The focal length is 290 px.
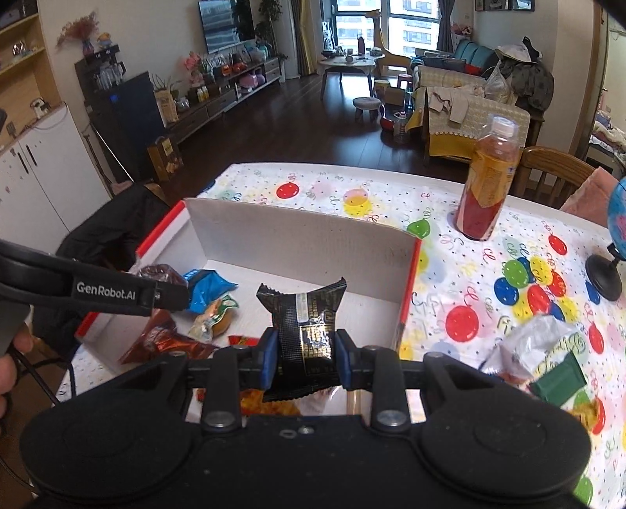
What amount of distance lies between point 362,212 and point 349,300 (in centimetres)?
16.5

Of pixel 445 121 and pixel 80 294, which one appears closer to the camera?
pixel 80 294

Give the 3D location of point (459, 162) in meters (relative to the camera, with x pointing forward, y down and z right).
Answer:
(1.759, -0.733, 1.071)

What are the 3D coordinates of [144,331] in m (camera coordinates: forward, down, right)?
(0.282, 0.072, -0.181)

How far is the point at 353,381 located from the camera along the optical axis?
9.4 centimetres

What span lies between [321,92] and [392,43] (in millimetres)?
1824

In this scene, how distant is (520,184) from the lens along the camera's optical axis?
642mm

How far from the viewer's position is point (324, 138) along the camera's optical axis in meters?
2.261

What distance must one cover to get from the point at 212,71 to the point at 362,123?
1.722m

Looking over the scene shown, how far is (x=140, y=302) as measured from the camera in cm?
12.1

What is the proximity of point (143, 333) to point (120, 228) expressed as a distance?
337 millimetres

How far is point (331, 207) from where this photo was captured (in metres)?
0.455

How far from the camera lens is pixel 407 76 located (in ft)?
9.942

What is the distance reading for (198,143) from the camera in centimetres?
245.5

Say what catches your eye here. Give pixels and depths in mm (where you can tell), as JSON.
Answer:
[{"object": "juice bottle", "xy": [488, 180], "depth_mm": 311}, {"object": "silver bag", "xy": [528, 344], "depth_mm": 247}, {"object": "box", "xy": [304, 243], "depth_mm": 313}, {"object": "green packet", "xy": [558, 381]}, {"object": "brown foil packet", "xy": [164, 343], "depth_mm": 259}]

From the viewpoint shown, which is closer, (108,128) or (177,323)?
(177,323)

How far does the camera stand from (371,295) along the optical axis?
33.3 centimetres

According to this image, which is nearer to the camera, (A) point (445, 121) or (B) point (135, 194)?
(B) point (135, 194)
